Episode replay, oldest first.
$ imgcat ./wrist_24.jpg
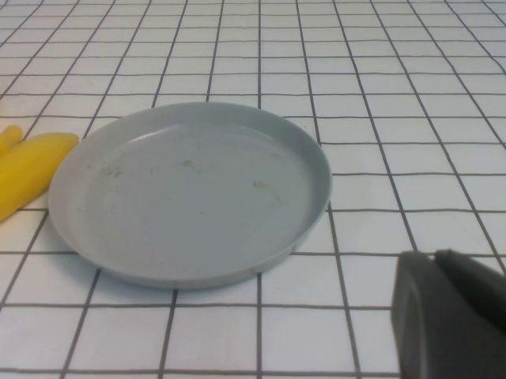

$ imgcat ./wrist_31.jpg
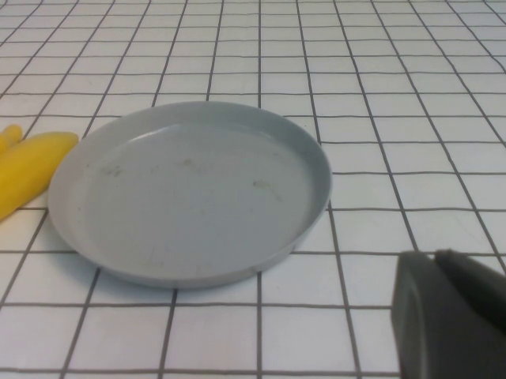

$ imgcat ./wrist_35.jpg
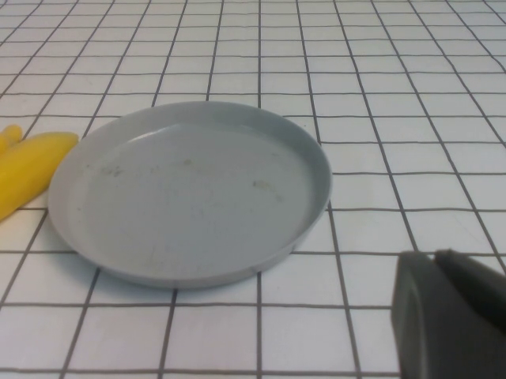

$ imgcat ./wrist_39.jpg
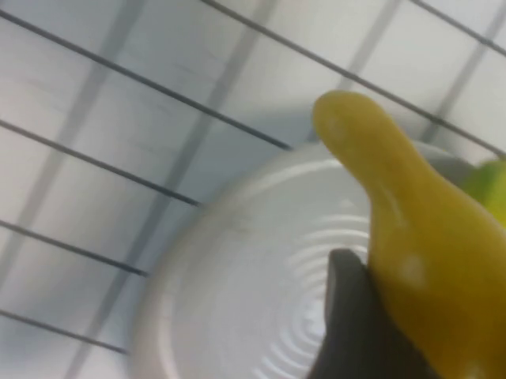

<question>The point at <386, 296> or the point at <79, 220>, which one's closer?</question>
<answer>point at <386, 296></answer>
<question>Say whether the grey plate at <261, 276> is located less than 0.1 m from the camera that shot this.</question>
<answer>no</answer>
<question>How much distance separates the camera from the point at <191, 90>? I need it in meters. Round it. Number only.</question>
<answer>0.21</answer>
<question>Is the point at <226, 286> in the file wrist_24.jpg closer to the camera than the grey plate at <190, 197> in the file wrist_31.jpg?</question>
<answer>yes</answer>
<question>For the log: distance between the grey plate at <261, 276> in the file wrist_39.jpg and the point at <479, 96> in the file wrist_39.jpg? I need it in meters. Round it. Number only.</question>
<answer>0.13</answer>
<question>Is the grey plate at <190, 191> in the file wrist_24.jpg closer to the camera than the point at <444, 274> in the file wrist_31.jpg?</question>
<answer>no</answer>
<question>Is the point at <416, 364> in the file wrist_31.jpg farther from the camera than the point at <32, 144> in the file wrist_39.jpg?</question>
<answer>no</answer>
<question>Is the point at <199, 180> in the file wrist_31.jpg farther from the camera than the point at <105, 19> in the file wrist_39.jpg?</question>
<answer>yes</answer>
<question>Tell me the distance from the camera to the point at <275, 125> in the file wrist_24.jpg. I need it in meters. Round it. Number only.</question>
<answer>0.40</answer>
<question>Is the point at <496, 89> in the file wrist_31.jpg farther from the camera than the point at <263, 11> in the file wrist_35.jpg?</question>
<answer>no</answer>
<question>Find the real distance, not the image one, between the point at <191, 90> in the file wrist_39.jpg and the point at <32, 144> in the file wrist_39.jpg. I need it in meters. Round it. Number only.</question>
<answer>0.07</answer>
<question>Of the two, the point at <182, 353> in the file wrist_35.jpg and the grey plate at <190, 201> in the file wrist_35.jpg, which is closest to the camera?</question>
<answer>point at <182, 353> in the file wrist_35.jpg</answer>
